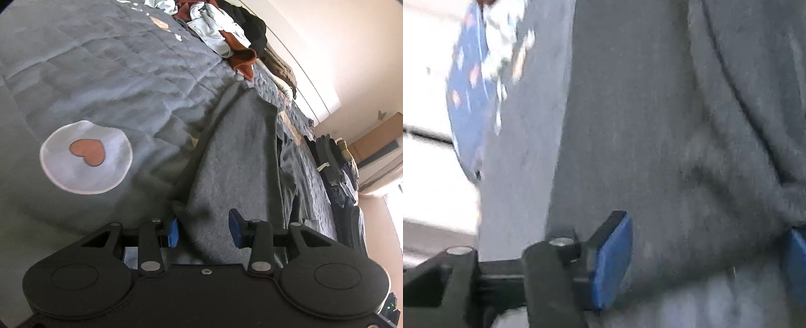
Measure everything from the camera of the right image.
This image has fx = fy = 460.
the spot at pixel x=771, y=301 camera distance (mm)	138
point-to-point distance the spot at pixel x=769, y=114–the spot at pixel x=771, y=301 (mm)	60
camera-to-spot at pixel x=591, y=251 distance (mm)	100
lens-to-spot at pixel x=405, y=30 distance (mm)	2191
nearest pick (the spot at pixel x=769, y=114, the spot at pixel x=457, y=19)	spot at pixel x=769, y=114
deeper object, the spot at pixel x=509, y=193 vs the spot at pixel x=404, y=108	spot at pixel x=404, y=108
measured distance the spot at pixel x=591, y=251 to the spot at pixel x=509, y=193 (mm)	429
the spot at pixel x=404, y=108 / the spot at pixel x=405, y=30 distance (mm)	477
